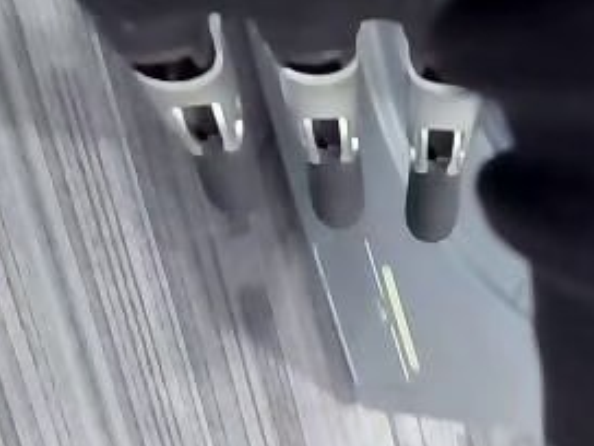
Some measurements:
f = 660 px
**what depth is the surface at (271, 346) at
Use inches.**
about 26.1 inches

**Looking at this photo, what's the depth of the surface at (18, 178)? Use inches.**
about 24.0 inches

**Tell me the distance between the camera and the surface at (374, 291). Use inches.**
about 24.3 inches

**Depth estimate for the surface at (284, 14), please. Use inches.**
about 3.2 inches

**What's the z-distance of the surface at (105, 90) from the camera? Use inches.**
about 25.4 inches

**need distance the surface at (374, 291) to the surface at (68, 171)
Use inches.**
about 11.1 inches

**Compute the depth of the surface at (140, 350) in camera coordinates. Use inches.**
about 24.4 inches

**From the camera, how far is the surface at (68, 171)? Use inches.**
about 24.5 inches

